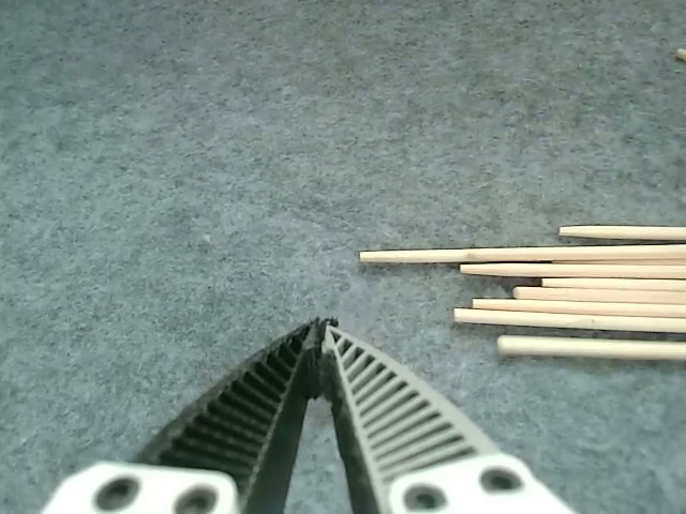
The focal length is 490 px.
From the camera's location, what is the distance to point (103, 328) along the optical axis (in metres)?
0.21

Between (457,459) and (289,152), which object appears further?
(289,152)

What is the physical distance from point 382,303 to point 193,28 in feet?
0.75

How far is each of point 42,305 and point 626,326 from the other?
248mm

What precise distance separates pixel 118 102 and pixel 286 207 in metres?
0.13

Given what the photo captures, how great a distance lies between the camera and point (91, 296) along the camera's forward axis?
8.59 inches

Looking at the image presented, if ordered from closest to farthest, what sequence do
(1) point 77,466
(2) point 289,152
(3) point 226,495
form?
(3) point 226,495 → (1) point 77,466 → (2) point 289,152

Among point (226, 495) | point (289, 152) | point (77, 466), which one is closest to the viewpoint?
point (226, 495)

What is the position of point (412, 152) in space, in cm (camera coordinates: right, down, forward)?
(4.1, -5.1, 25.1)

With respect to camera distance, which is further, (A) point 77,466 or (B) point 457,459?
(A) point 77,466

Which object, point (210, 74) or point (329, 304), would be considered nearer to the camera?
point (329, 304)

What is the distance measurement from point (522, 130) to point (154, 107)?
0.670 feet

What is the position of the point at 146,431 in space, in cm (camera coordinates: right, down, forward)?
(-7.2, 6.9, 18.7)

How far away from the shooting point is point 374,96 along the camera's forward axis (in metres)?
0.27

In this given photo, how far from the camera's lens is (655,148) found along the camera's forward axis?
0.25 m

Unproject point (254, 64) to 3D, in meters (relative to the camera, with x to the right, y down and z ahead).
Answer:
(-0.048, -0.112, 0.294)

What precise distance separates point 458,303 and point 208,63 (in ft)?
0.69

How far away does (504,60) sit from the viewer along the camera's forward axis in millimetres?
284

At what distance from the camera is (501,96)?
10.57 inches

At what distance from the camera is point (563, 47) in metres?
0.29

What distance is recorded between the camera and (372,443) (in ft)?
0.29

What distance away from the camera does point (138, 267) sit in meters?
0.23

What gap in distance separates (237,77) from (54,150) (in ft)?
0.36
